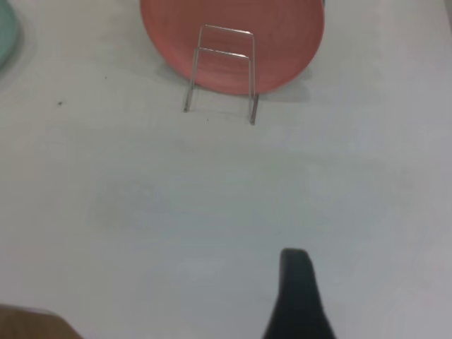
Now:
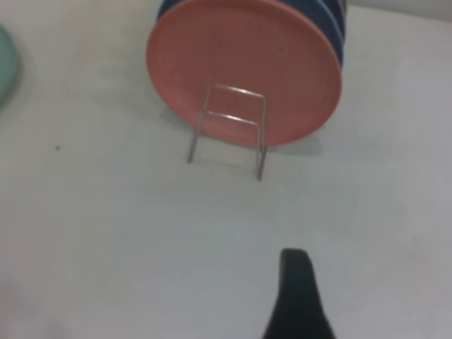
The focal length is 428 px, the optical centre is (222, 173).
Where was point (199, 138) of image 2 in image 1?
[194, 90]
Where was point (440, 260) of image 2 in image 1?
[426, 188]
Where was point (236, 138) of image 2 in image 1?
[228, 88]
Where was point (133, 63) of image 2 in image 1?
[128, 28]
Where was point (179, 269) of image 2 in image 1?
[180, 203]
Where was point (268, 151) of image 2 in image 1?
[260, 99]
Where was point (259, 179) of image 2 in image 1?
[252, 125]
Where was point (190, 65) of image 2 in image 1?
[182, 15]
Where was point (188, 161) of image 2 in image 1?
[184, 110]
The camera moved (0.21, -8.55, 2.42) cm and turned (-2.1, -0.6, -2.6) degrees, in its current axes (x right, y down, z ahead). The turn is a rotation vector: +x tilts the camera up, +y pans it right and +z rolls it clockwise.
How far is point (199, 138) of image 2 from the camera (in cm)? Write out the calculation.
In image 1: (194, 90)
Lens distortion: small
With the camera's turn undone = (194, 90) rotated by (2.1, 0.6, 2.6) degrees = (202, 73)
Disparity in y = 73 - 138 = -65 px
Pixels from centre = 73 - 173 = -100 px
Depth = (focal length * move down - pixels from centre * move ahead) / disparity = (428 * (-8.55) - (-100) * 2.42) / (-65) = (-3659.4 - (-242)) / (-65) = -3417.4 / (-65) = 52.6 cm
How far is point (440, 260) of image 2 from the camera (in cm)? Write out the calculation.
In image 1: (426, 188)
Lens distortion: small
With the camera's turn undone = (426, 188) rotated by (2.1, 0.6, 2.6) degrees = (431, 182)
Disparity in y = 182 - 260 = -78 px
Pixels from centre = 182 - 173 = 9 px
Depth = (focal length * move down - pixels from centre * move ahead) / disparity = (428 * (-8.55) - 9 * 2.42) / (-78) = (-3659.4 - 21.78) / (-78) = -3681.18 / (-78) = 47.2 cm
